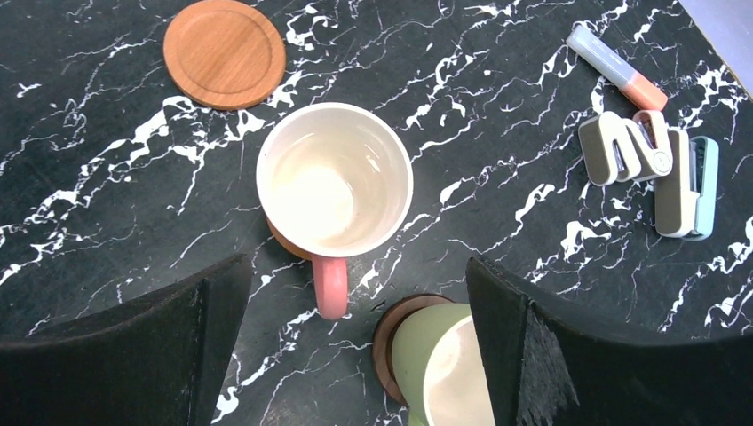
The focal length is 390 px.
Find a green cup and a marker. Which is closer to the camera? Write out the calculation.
Green cup: at (445, 364), depth: about 31.1 cm
Marker: at (617, 67), depth: about 37.3 cm
Compare the depths: 31.1 < 37.3
Closer to the camera: green cup
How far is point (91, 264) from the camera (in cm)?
26.5
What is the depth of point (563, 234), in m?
0.354
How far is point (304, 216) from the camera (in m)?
0.292
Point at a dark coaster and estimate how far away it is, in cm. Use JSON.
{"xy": [383, 343], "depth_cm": 29.8}
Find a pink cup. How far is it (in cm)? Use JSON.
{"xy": [334, 182], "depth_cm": 29.8}
